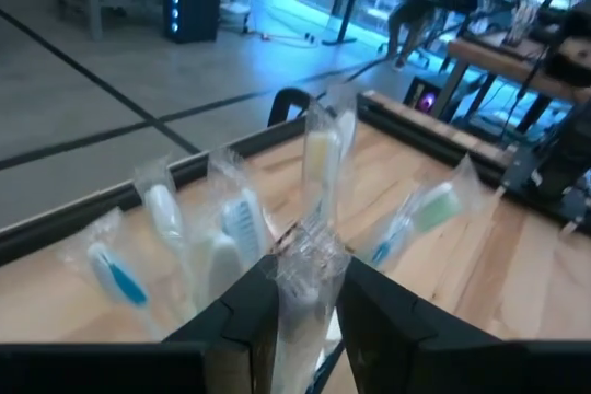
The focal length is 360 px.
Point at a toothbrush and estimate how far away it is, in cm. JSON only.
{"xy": [242, 217], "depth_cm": 13.5}
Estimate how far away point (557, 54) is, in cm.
24.4
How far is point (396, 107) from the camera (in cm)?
78.0
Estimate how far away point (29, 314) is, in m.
0.276
